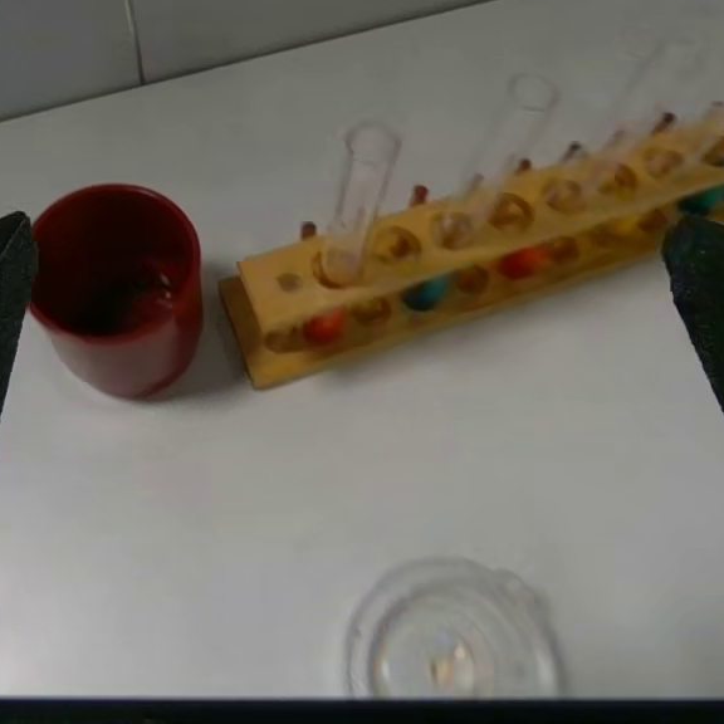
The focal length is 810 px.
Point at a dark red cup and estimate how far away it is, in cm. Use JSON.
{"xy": [117, 294], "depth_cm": 45.3}
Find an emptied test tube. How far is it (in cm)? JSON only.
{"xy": [373, 141], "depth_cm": 52.0}
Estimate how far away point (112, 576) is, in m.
0.388
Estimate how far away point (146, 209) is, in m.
0.394
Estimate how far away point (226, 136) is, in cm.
52.0
